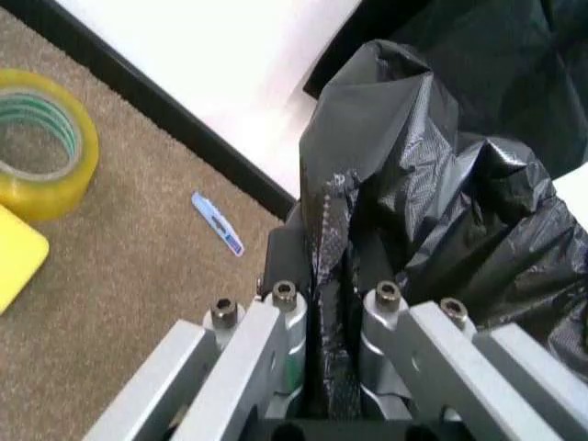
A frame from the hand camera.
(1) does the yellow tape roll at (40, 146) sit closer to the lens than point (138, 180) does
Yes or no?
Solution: Yes
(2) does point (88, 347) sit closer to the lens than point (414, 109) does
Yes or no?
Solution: No
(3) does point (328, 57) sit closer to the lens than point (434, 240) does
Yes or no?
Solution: No
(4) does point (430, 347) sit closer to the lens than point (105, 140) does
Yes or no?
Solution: Yes
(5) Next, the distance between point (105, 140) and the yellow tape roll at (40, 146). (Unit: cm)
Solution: Somewhere around 7.1 centimetres.
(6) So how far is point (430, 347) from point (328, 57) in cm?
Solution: Around 34.8 centimetres, point to point.
